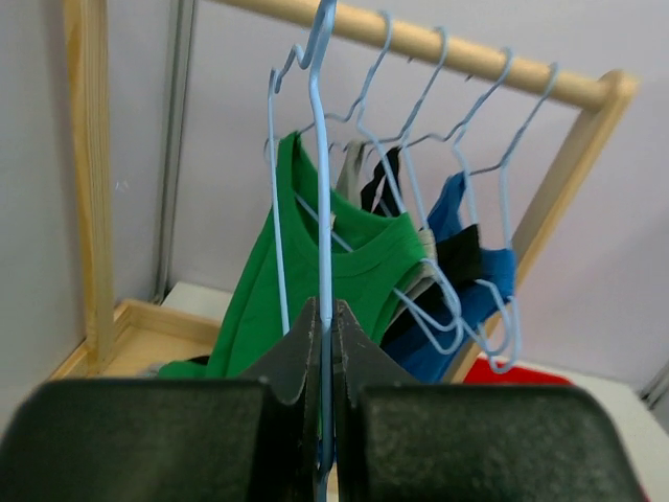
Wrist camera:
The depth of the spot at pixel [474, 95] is 69.6 centimeters.
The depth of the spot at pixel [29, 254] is 44.1 centimeters.
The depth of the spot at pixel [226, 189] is 79.4 centimeters.
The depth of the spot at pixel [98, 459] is 3.0 centimeters.
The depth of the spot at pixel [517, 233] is 48.9 centimeters.
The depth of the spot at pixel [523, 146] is 73.5 centimeters.
